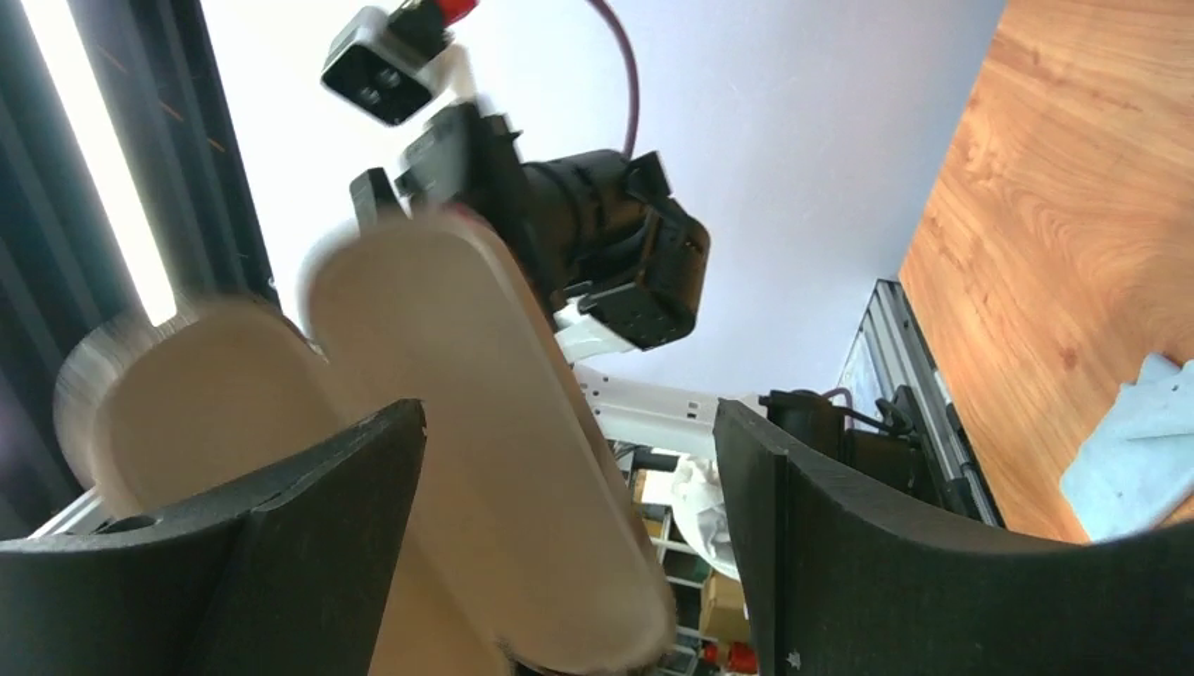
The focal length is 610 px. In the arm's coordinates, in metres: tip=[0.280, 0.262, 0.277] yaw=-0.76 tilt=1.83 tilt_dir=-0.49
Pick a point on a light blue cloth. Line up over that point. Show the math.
Light blue cloth: at (1129, 475)
Spot straight below the gripper: right of the picture
Offset right in the picture ≈ 0.095 m (measured parallel to the ground, though from here the point appears left of the landing spot)
Offset up in the picture ≈ 0.165 m
Picture right, in the arm's axes = (cos(yaw), sin(yaw)) = (cos(-0.76), sin(-0.76)) = (0.725, -0.689)
Picture up, in the arm's axes = (-sin(yaw), cos(yaw)) = (0.689, 0.725)
Move = offset right × picture right + offset up × picture up = 0.095 × (0.725, -0.689) + 0.165 × (0.689, 0.725) = (0.183, 0.054) m
Target = tip + move = (0.280, 0.262) + (0.183, 0.054) = (0.463, 0.316) m
Length of the move = √(0.183² + 0.054²) = 0.191 m
Lined up to begin with (within 0.02 m)? 0.191 ≥ 0.02, so no
